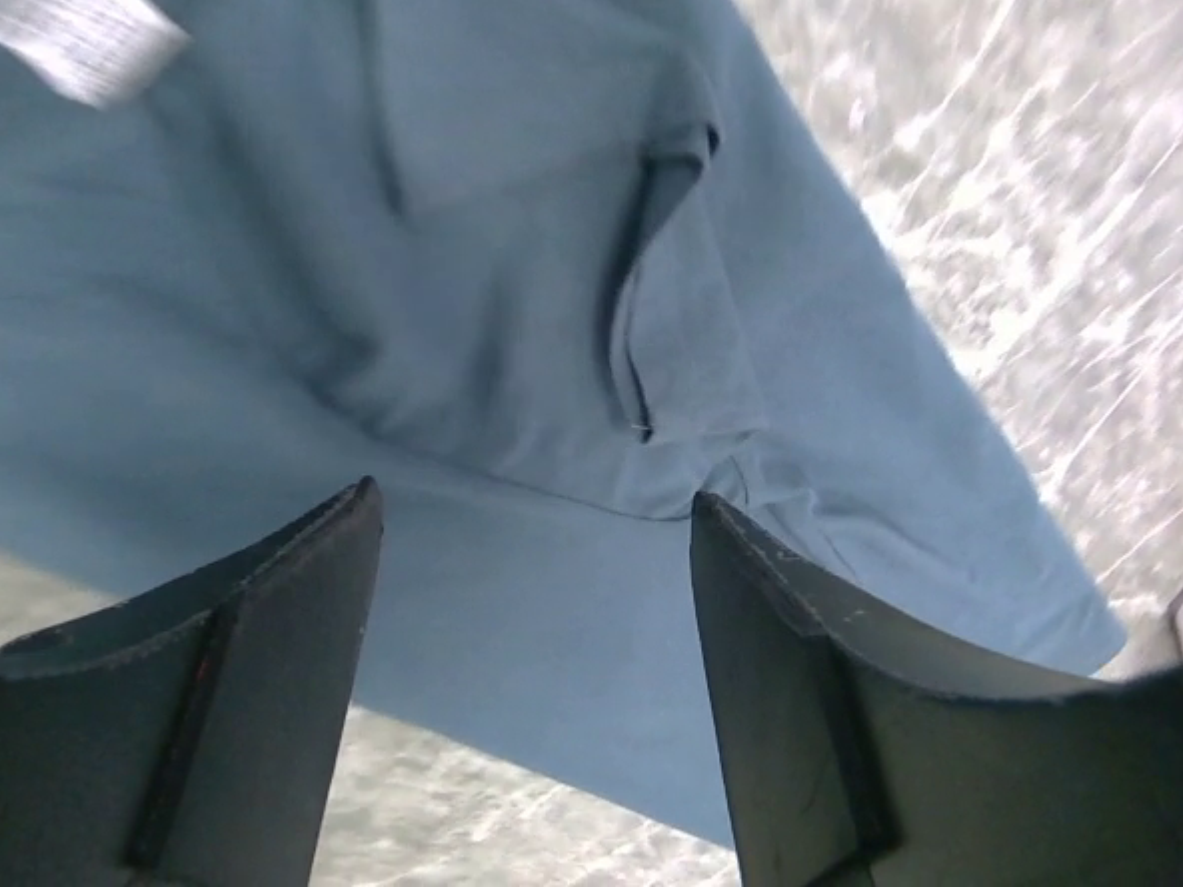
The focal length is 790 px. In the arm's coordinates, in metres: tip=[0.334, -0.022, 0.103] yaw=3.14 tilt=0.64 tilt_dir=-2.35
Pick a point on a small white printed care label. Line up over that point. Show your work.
Small white printed care label: pixel (50, 2)
Spot straight below the gripper: (397, 348)
Offset right in the image ≈ -0.066 m
Offset up in the image ≈ 0.088 m
Image right, in the arm's axes = (cos(yaw), sin(yaw)) = (cos(3.14), sin(3.14)) = (-1.000, 0.002)
Image up, in the arm's axes = (-sin(yaw), cos(yaw)) = (-0.002, -1.000)
Move = offset right × image right + offset up × image up = -0.066 × (-1.000, 0.002) + 0.088 × (-0.002, -1.000) = (0.066, -0.088) m
New position = tip + move = (0.334, -0.022) + (0.066, -0.088) = (0.400, -0.110) m
Length of the move = √(0.066² + (-0.088)²) = 0.110 m
Lined up already (within 0.02 m)? 0.110 ≥ 0.02, so no
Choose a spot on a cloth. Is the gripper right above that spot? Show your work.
Cloth: pixel (472, 218)
Spot straight below the gripper: (397, 348)
Offset right in the image ≈ 0.024 m
Offset up in the image ≈ 0.036 m
Image right, in the arm's axes = (cos(yaw), sin(yaw)) = (cos(3.14), sin(3.14)) = (-1.000, 0.002)
Image up, in the arm's axes = (-sin(yaw), cos(yaw)) = (-0.002, -1.000)
Move = offset right × image right + offset up × image up = 0.024 × (-1.000, 0.002) + 0.036 × (-0.002, -1.000) = (-0.024, -0.036) m
New position = tip + move = (0.334, -0.022) + (-0.024, -0.036) = (0.310, -0.058) m
Length of the move = √((-0.024)² + (-0.036)²) = 0.043 m
Lined up (within 0.02 m)? 0.043 ≥ 0.02, so no
